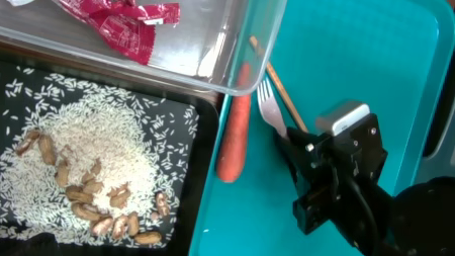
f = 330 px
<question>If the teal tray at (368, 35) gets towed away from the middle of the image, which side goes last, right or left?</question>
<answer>Left.</answer>
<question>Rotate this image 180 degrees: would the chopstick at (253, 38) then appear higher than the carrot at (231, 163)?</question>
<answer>No.</answer>
